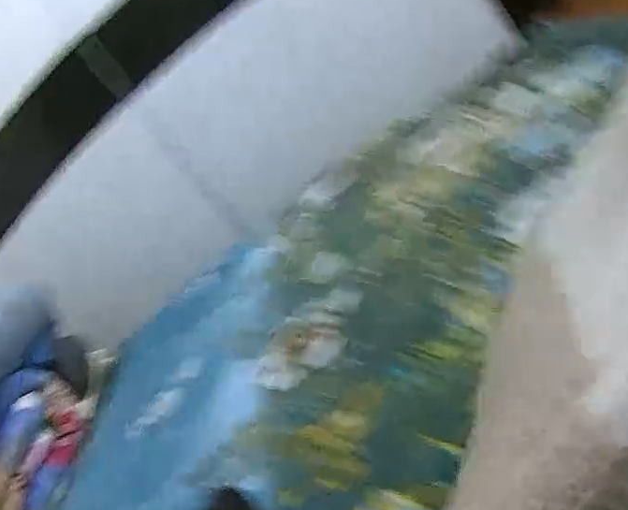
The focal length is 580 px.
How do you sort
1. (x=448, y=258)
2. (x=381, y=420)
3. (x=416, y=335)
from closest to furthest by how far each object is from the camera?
(x=381, y=420) → (x=416, y=335) → (x=448, y=258)

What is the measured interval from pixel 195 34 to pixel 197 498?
1445mm

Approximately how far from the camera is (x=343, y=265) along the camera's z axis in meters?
0.819

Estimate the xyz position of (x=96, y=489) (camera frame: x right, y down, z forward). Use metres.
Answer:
(-0.396, 0.375, 0.895)

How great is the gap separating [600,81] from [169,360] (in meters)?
0.922

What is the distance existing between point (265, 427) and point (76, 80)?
1.502 meters

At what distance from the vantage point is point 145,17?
1638 mm

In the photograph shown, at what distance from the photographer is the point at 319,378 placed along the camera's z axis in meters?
0.591

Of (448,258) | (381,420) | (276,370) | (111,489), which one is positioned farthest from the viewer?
(111,489)

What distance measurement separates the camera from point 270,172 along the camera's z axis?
178.3cm

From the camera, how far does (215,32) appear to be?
166.0 cm

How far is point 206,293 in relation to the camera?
53.20 inches

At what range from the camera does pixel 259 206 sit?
180.9 centimetres

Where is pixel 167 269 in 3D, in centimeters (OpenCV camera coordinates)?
(-47.6, 3.3, 184.2)

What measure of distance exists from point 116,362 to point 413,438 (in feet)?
4.435

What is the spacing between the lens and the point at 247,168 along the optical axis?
5.826ft

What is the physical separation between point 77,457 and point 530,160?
43.13 inches

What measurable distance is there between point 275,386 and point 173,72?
1314 millimetres

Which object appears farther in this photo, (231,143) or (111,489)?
(231,143)

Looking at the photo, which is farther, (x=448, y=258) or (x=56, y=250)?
(x=56, y=250)

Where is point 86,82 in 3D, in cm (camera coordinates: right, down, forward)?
(-73.5, -56.5, 168.1)

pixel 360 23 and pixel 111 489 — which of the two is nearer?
pixel 111 489

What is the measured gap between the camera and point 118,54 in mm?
1662
